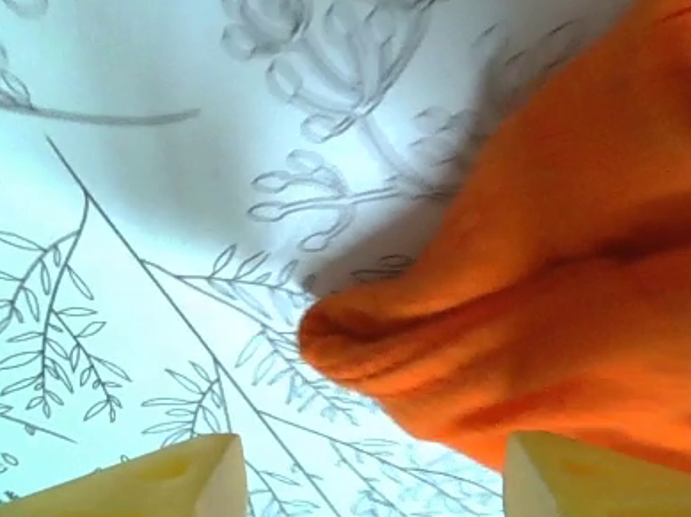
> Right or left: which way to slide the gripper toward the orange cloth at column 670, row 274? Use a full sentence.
Compared with the jaws, the orange cloth at column 670, row 274 is off to the right.
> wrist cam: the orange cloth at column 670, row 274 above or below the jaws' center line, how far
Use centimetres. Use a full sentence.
In the end effector frame, the vertical misalignment between the approach axis and the orange cloth at column 670, row 274 is 2.1 cm up.
